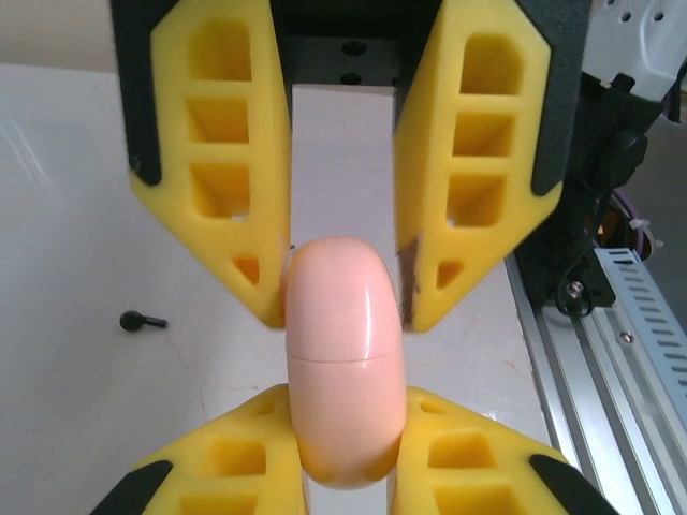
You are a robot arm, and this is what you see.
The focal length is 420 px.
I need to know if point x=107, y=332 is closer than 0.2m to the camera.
No.
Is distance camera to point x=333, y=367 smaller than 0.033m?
No.
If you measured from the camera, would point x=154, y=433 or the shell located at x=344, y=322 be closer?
The shell located at x=344, y=322.
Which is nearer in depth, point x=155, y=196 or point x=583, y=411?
Point x=155, y=196.
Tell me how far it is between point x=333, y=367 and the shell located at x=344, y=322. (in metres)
0.007m.
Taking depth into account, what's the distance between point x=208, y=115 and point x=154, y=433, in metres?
0.245m.
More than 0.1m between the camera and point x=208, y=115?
No.
